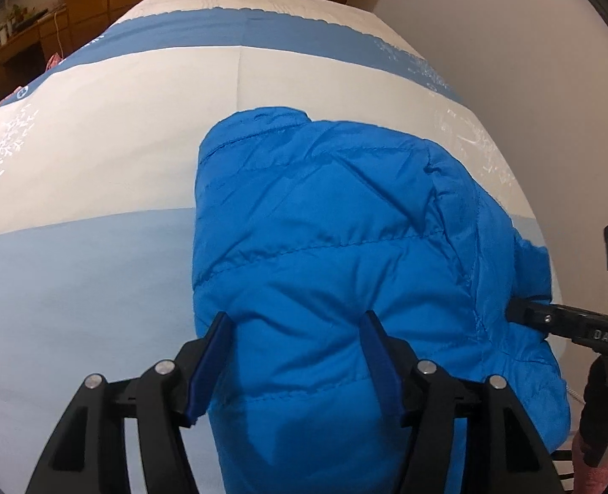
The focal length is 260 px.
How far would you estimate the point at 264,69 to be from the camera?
37.0 cm

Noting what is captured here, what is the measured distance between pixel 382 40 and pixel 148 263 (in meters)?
0.961

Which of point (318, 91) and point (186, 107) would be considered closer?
point (186, 107)

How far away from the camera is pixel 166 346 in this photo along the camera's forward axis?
18.0 centimetres

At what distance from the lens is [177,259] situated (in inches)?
8.29

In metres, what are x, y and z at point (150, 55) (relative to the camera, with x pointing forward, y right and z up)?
(0.324, -0.283, 0.366)

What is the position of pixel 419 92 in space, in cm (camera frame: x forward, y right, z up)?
(52.2, 29.2, 38.8)

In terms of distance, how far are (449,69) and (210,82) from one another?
805 mm

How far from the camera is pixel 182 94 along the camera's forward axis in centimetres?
29.6

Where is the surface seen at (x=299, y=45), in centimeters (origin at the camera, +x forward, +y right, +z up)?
(45.1, -0.5, 44.8)

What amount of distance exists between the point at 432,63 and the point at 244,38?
0.687 meters

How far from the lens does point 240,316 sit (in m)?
0.116

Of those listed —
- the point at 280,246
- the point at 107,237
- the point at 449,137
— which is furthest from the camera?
the point at 449,137

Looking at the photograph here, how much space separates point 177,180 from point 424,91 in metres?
0.629

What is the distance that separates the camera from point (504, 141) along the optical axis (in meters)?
0.553

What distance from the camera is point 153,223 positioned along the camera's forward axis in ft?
0.710

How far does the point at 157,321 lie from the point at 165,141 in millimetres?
204

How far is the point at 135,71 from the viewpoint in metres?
0.298

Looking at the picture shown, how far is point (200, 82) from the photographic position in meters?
0.315

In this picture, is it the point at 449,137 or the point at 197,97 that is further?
the point at 449,137

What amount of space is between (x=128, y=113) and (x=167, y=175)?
143mm

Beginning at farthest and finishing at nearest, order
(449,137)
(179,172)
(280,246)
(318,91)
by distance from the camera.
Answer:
(449,137) → (318,91) → (179,172) → (280,246)

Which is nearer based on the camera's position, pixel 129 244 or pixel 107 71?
pixel 129 244
